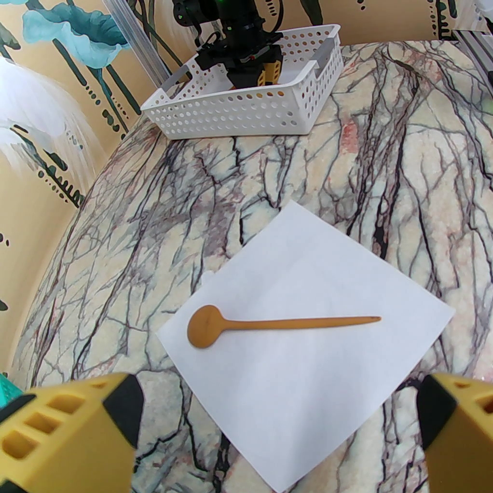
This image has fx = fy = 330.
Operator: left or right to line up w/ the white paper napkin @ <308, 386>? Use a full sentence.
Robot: For alignment with the white paper napkin @ <308, 386>, the direction of travel is right.
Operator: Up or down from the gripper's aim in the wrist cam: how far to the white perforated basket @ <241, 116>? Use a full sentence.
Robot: Seen from the wrist camera, the white perforated basket @ <241, 116> sits off the gripper axis vertically, at 41 mm up.
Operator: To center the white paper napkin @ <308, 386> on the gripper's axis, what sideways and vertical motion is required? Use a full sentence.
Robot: The sideways and vertical offset from the gripper's axis to the white paper napkin @ <308, 386> is 31 mm right and 123 mm down.
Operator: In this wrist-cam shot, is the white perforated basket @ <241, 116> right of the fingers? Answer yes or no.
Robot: No
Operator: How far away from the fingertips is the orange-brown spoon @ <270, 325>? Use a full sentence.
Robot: The gap from the gripper tips to the orange-brown spoon @ <270, 325> is around 177 mm.
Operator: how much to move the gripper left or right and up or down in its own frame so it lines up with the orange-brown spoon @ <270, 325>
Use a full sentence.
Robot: To line the gripper up with the orange-brown spoon @ <270, 325> in its own frame, it should move 3 mm right and 105 mm down.
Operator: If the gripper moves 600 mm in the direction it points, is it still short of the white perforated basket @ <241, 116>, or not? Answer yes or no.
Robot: No
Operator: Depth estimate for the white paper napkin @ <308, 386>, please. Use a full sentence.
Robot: The white paper napkin @ <308, 386> has a depth from the camera of 228 mm.
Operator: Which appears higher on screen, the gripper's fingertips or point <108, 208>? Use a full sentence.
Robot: Point <108, 208> is higher in the frame.
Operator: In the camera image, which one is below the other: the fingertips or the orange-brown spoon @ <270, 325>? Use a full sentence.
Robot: The fingertips appear below the orange-brown spoon @ <270, 325> in the camera image.
